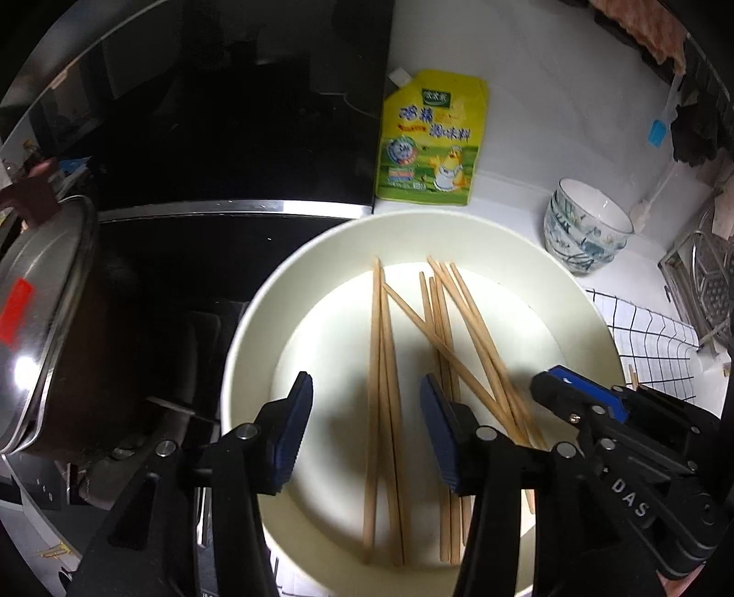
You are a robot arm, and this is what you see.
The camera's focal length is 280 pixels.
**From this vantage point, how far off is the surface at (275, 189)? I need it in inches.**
About 12.0 inches

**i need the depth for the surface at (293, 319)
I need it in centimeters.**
About 21.0 centimeters

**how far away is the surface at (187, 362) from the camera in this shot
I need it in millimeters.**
About 171 millimeters

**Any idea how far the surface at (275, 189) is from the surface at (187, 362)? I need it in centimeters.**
About 22.5 centimeters

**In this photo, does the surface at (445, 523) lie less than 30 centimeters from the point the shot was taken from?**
Yep

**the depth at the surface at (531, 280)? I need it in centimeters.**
About 23.1 centimeters

